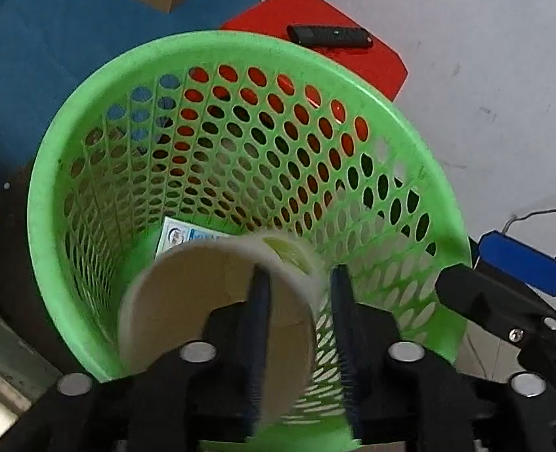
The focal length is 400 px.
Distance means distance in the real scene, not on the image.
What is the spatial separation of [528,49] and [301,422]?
751mm

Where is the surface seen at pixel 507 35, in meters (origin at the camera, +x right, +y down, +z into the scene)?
(0.430, -0.345, 0.605)

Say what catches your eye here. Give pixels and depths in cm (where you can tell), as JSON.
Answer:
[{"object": "white paper cup", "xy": [194, 294]}, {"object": "green perforated basket", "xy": [89, 149], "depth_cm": 21.7}]

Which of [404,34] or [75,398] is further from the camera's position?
[404,34]

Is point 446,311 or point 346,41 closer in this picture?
point 446,311

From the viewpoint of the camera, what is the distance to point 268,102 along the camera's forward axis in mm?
313

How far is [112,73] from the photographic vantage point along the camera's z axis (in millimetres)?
210

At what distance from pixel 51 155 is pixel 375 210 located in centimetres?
24.9

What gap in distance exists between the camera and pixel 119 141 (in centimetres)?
25.5

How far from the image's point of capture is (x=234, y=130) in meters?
0.341

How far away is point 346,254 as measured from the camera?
367 mm

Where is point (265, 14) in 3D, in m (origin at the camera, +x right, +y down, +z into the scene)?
(-0.023, -0.331, 0.573)

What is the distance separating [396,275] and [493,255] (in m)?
0.118

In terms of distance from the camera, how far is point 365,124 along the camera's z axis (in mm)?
308

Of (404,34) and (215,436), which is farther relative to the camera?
(404,34)

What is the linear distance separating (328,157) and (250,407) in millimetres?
290

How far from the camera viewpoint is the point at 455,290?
145 mm

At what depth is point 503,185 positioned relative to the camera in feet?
2.765
